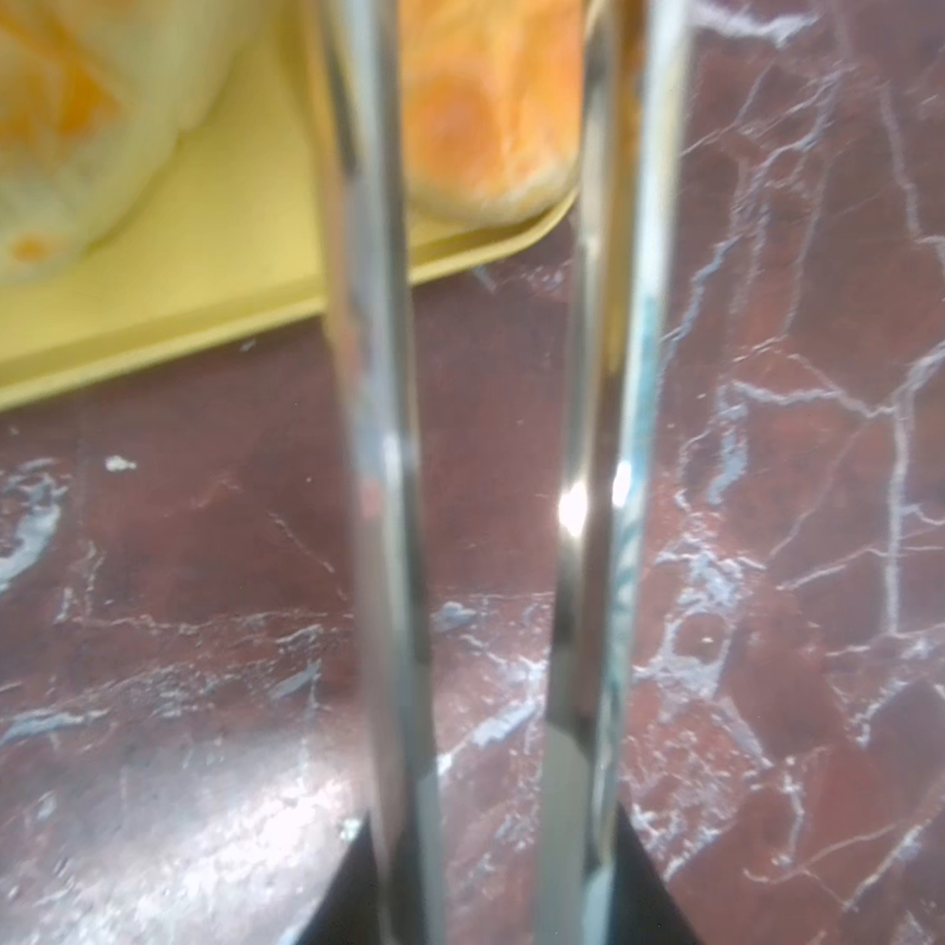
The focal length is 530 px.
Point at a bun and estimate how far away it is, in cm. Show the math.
Position in the image: (486, 123)
Edge pixels: (402, 113), (581, 113)
Span in the image = 581 - 402 = 179 px
Real span ~ 3.9 cm
Distance = focal length * real span / span in the image = 530 * 3.9 / 179 = 11.5 cm
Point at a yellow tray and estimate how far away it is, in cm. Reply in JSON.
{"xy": [157, 302], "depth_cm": 12.0}
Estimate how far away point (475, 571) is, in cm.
14.6
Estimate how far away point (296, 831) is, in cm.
13.1
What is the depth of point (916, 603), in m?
0.202
